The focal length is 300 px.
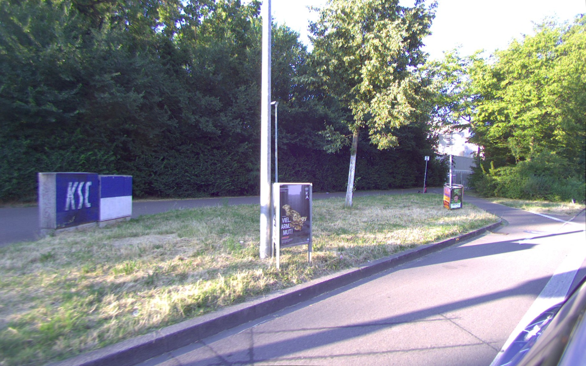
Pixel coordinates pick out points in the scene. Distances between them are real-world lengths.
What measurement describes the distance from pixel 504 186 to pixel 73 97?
81.0 ft

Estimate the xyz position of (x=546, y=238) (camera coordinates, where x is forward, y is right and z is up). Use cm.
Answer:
(760, 646, -143)

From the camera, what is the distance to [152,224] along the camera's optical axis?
23.7 ft

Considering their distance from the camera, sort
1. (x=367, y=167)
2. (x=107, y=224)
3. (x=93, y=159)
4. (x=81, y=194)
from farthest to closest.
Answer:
(x=367, y=167) > (x=93, y=159) > (x=107, y=224) > (x=81, y=194)

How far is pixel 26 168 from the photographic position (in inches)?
463

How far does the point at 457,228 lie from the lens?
792cm

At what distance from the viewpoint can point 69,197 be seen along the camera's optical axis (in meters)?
6.40

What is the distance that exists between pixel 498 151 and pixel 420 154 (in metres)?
10.4

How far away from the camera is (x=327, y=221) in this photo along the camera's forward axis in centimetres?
841

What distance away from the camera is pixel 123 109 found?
14.5m

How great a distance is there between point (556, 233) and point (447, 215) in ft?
9.13

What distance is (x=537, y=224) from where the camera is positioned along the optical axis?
9.76 m

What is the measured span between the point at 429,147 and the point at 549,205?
55.5 feet

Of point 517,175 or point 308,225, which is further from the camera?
point 517,175

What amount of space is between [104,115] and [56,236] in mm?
9078

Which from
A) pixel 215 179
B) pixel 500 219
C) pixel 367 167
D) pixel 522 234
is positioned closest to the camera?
pixel 522 234

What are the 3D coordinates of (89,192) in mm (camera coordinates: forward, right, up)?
(6932, -4570, -285)

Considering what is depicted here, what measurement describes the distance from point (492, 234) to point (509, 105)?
17.6 m

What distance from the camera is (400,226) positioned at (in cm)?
784

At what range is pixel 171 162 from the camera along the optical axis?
15743 millimetres

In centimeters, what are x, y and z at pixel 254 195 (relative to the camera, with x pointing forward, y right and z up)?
(1882, -217, -94)

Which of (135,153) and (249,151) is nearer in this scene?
(135,153)

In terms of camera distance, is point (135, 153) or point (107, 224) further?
point (135, 153)
